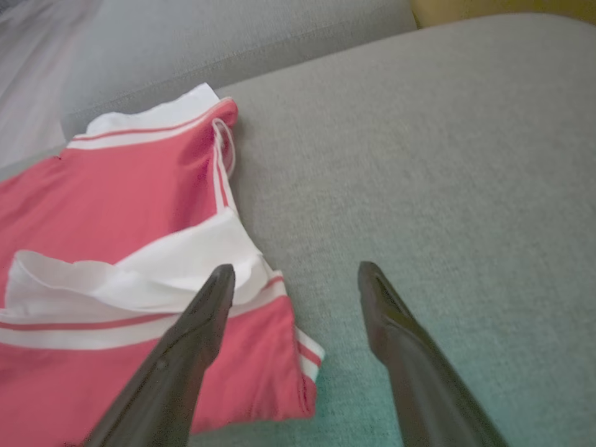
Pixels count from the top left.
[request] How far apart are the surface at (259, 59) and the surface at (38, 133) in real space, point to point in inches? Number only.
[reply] 47.1
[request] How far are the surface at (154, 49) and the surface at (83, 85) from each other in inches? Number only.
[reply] 4.7
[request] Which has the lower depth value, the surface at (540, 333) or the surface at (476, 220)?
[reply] surface at (540, 333)
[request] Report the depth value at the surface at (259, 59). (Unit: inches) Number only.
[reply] 16.4
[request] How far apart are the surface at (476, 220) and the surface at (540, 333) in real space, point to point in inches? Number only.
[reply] 2.3
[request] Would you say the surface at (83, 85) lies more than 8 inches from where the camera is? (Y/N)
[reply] Y
